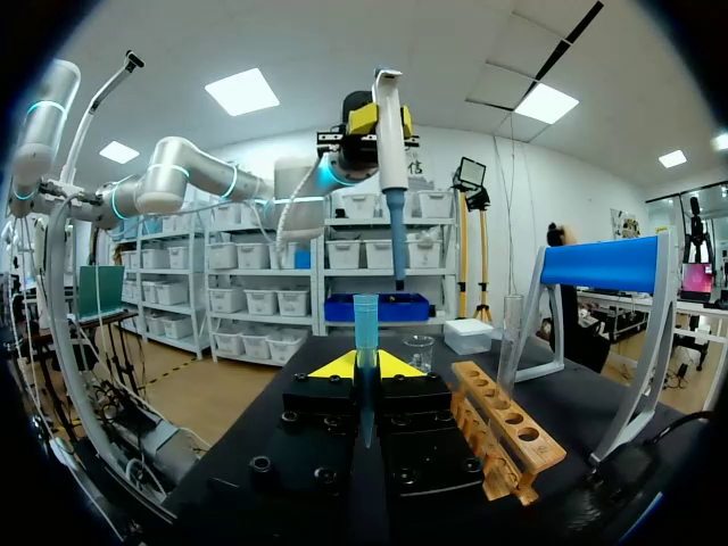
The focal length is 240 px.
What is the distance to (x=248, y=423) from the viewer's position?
10.77 inches

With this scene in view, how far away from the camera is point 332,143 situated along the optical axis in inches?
10.81

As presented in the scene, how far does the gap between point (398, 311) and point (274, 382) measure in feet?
4.933

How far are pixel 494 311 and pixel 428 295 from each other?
809mm

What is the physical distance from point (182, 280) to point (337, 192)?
2.262 meters

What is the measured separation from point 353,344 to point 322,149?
555mm

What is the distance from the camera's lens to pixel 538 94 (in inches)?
55.53

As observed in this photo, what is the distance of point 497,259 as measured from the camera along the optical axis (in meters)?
2.407

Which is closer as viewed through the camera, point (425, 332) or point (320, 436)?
point (320, 436)

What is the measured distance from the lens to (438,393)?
74 millimetres

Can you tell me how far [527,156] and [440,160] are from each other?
1.293m

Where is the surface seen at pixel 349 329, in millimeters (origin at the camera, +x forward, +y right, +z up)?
(2187, -178, -589)

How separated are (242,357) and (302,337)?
656 millimetres

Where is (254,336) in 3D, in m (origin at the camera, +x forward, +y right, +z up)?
(1.997, -1.070, -0.654)

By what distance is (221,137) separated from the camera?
90.18 inches

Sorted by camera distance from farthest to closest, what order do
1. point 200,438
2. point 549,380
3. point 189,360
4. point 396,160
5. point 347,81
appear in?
point 189,360 → point 347,81 → point 200,438 → point 549,380 → point 396,160

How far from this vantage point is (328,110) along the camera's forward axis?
2.141 m

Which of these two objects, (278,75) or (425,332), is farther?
(425,332)

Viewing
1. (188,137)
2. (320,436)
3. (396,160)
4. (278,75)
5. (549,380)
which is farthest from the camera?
(188,137)

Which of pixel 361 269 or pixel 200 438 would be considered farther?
pixel 361 269

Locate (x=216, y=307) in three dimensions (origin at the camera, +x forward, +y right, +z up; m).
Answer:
(1.990, -1.489, -0.407)

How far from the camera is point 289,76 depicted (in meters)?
1.527

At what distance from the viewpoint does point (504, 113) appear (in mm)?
1914
